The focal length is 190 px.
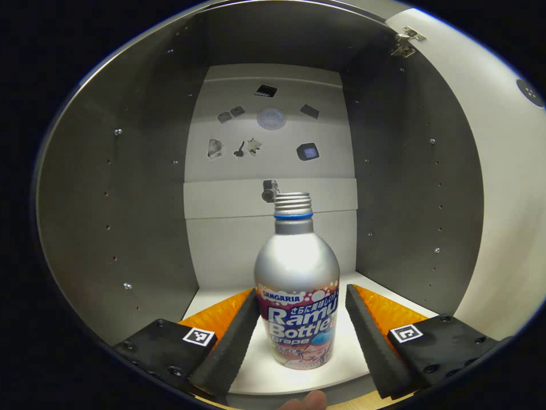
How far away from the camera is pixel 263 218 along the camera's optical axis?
1.180ft

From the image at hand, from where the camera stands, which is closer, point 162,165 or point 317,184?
point 162,165

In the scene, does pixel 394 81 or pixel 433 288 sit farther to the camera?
pixel 394 81

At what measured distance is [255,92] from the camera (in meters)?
0.367

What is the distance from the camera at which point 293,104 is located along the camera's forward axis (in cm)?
37.7

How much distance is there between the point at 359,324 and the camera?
0.085m

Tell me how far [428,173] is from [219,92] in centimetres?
47.4

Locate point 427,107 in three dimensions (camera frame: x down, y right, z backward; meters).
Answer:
(-0.162, 0.211, -0.150)

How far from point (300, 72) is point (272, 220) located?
460mm

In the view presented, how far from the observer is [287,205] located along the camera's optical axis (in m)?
0.119

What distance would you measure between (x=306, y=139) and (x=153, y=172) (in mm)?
315

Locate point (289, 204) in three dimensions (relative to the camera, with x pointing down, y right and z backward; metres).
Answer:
(-0.001, 0.011, -0.119)

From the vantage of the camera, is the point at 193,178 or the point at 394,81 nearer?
the point at 394,81

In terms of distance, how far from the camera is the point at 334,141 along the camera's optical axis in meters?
0.383

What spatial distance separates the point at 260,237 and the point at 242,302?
0.792ft

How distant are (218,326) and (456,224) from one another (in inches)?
10.52

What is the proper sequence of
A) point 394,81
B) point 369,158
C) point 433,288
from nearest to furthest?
point 433,288 < point 394,81 < point 369,158

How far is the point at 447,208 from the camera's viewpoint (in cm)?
15.1

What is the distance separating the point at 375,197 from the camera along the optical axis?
0.314 meters

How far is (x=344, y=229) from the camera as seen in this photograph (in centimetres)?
37.6

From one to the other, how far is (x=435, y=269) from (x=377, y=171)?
227mm

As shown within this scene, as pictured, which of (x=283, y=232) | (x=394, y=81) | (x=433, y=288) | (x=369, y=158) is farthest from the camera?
(x=369, y=158)

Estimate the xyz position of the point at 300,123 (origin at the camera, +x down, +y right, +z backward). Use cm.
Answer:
(-21.2, 5.7, -37.7)
